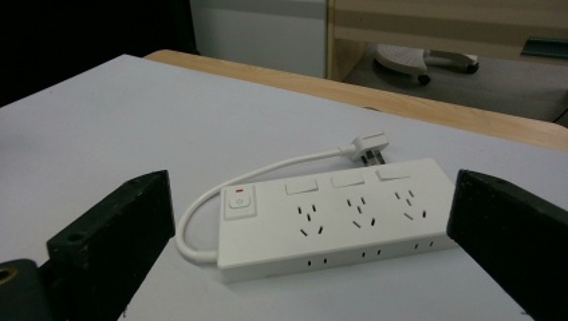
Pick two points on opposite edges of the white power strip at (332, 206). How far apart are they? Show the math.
Real size ≈ 8.7 cm
Opposite edges: (328, 172), (341, 265)
Size in pixels = √((341 − 328)² + (265 − 172)²) = 94 px
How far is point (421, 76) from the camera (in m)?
1.718
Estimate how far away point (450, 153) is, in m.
0.332
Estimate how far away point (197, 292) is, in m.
0.229
